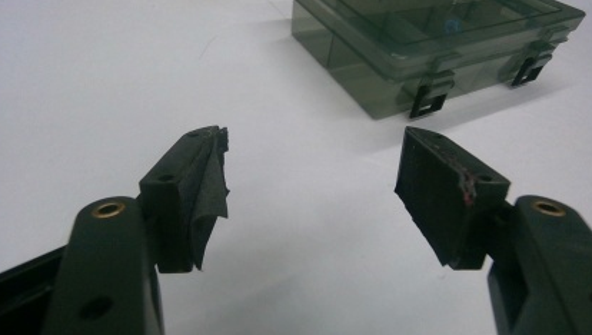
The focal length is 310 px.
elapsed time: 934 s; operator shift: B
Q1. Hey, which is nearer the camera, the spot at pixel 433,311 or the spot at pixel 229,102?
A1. spot at pixel 433,311

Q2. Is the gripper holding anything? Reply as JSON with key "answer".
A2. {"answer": "no"}

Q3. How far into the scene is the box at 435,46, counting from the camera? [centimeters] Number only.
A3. 24

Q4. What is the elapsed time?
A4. 934 s

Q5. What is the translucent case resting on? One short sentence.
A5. The translucent case is resting on a white surface.

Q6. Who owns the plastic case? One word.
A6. Unknown

